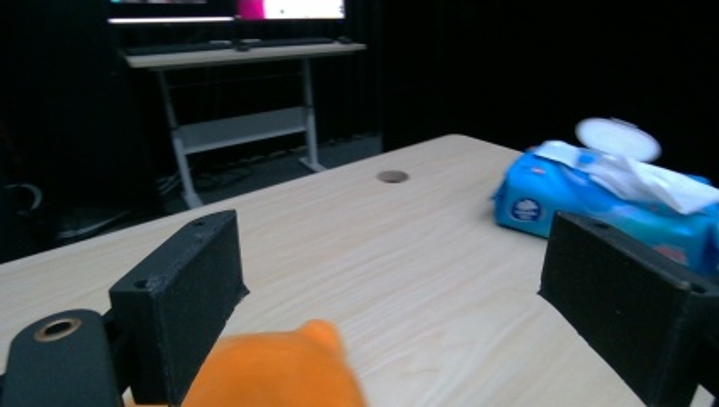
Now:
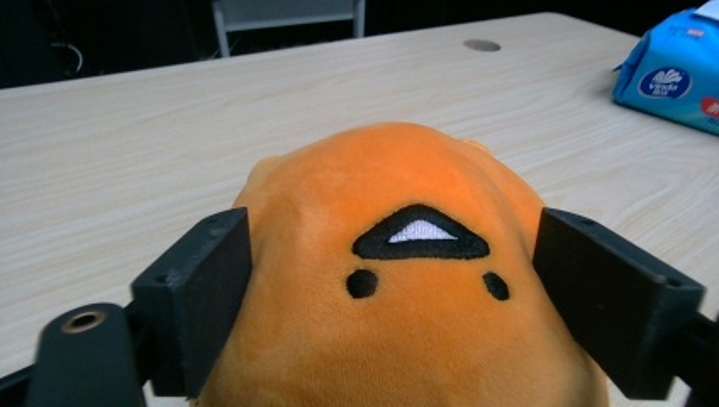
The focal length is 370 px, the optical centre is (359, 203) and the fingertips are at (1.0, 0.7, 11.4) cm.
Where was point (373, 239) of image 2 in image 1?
out of view
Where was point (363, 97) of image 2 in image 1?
[283, 246]
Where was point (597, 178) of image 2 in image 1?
[475, 307]
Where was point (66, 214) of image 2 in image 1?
out of view
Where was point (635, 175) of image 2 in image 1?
[506, 299]
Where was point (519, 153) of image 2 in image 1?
[411, 290]
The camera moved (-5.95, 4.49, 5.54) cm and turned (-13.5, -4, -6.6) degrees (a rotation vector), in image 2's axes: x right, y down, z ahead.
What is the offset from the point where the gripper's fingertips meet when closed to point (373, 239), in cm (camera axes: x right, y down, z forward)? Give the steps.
Match in image 1: out of view, so can't triangulate
Depth ≈ 8.8 cm
Right of the camera = (x − centre x) × depth ÷ focal length = (373 − 359) × 8.8 ÷ 370 = 0.3 cm
Down from the camera = (y − centre y) × depth ÷ focal length = (239 − 203) × 8.8 ÷ 370 = 0.9 cm
From the fingertips = (right, down, depth) − fingertips = (0.3, 0.9, 8.8) − (1.0, 0.7, 11.4) = (-0.7, 0.2, -2.6) cm
Between the fingers? yes
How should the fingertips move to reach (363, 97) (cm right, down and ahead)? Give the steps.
Match in image 1: (283, 246)
Lens distortion: small
Corrected for the turn = (283, 246) rotated by (13.5, 4, 6.6) degrees = (310, 151)
Disparity in y = 151 − 97 = 54 px
Pixels from centre = 151 − 203 = -52 px
Depth = (focal length × move down − pixels from centre × move ahead) ÷ disparity = (370 × 4.49 − (-52) × 5.54) ÷ 54 = (1661.3 − (-288.08)) ÷ 54 = 1949.38 ÷ 54 = 36.1 cm
Right of the camera = (x − centre x) × depth ÷ focal length = (363 − 359) × 36.1 ÷ 370 = 0.4 cm
Down from the camera = (y − centre y) × depth ÷ focal length = (97 − 203) × 36.1 ÷ 370 = -10.3 cm
From the fingertips = (right, down, depth) − fingertips = (0.4, -10.3, 36.1) − (1.0, 0.7, 11.4) = (-0.6, -11.0, 24.7) cm
Between the fingers? no
